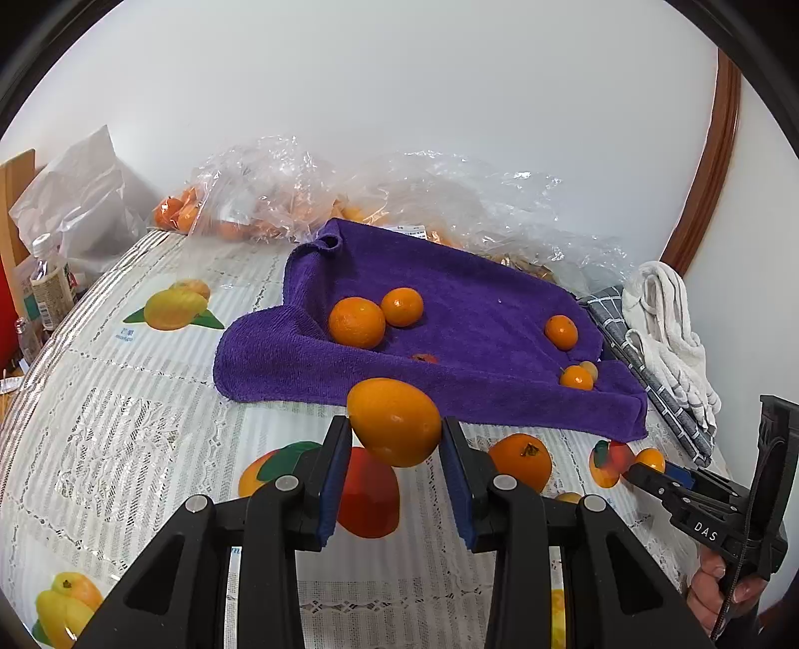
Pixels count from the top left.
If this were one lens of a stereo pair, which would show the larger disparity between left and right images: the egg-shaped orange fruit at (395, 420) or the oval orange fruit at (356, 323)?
the egg-shaped orange fruit

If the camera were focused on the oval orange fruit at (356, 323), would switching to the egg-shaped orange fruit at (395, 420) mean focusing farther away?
no

